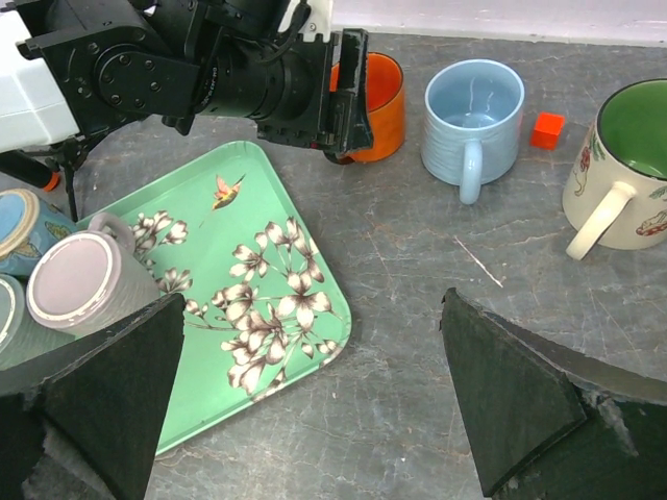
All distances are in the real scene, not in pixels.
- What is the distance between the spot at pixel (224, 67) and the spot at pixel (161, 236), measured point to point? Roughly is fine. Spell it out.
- Two hundred ninety-six millimetres
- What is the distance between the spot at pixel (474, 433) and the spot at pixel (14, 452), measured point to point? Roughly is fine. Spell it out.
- One hundred three millimetres
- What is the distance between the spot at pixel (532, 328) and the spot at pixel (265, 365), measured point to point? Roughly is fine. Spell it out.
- Two hundred forty-eight millimetres
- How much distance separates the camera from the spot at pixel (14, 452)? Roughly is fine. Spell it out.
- Sixty-four millimetres
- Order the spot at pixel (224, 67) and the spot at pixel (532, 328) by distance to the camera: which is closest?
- The spot at pixel (224, 67)
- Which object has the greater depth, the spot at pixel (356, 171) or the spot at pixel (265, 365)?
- The spot at pixel (356, 171)
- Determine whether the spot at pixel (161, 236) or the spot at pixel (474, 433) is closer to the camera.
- The spot at pixel (474, 433)
